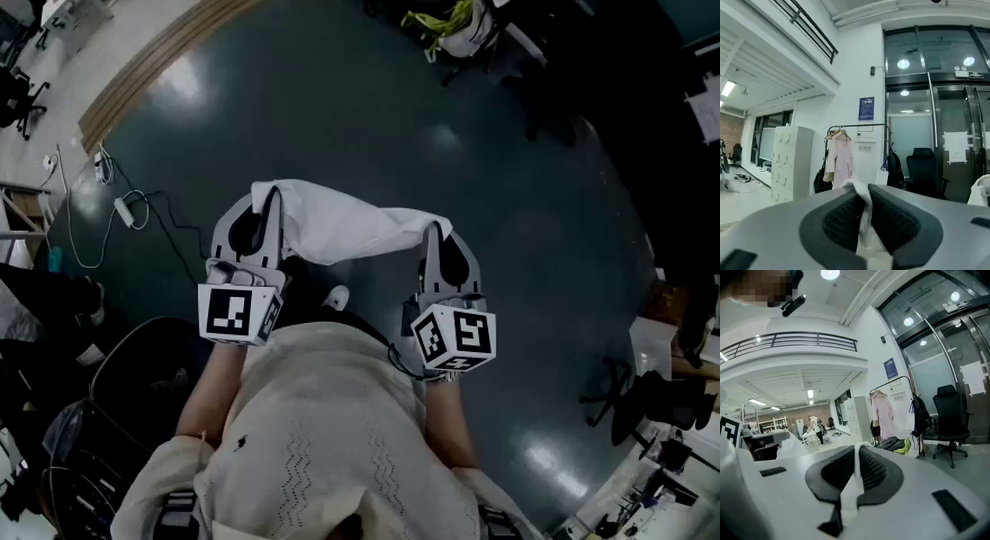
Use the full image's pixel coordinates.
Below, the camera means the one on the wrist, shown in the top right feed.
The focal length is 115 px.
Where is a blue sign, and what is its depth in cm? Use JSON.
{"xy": [866, 107], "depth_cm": 229.3}
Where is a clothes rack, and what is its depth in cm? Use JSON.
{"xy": [861, 127], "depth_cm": 224.4}
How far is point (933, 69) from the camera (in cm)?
217.0
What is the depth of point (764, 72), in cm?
185.6
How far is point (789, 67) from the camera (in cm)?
161.2
